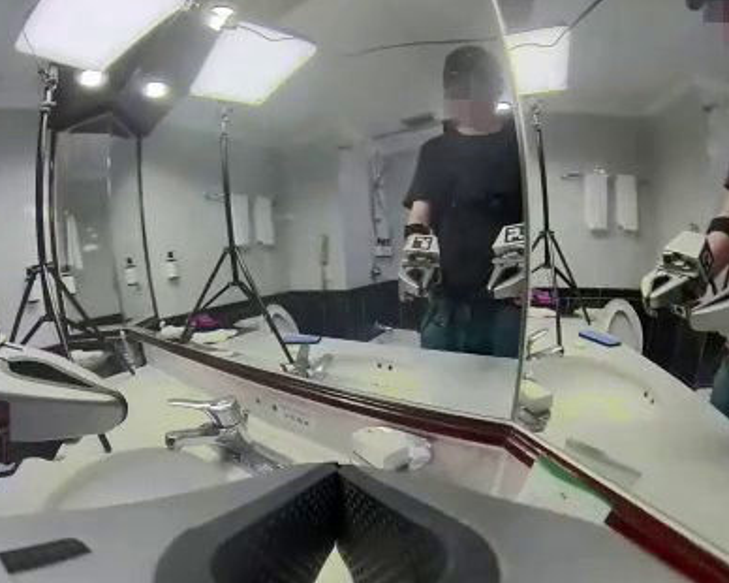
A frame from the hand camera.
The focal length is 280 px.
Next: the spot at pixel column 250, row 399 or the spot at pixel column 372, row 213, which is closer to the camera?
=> the spot at pixel column 250, row 399
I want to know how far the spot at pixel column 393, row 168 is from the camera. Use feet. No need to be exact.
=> about 8ft
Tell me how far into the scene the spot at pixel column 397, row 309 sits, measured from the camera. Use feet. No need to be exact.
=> about 10ft
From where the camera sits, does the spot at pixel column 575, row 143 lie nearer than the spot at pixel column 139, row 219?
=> no
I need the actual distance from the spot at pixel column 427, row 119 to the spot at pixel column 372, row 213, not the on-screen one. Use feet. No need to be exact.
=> about 3ft
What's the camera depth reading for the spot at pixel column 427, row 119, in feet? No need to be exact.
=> about 7ft
